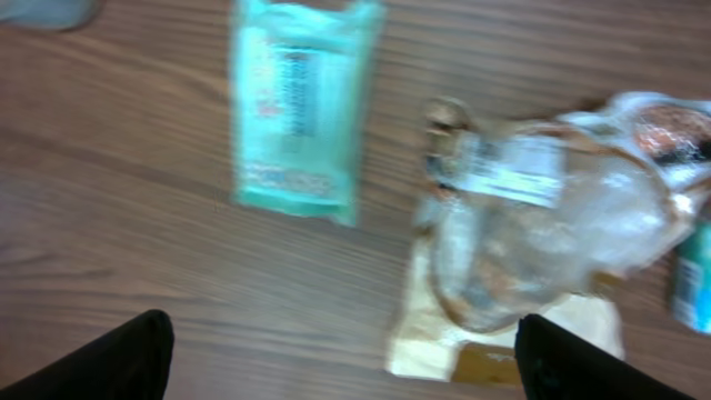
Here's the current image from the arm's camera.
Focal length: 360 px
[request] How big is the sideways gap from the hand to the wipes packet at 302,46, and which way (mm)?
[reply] For the wipes packet at 302,46: 27 mm left.
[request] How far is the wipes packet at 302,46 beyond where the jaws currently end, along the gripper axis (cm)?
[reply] Approx. 13.5 cm.
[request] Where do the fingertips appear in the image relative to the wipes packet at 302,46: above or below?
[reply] The fingertips appear below the wipes packet at 302,46 in the image.
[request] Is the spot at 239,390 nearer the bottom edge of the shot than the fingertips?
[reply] Yes.
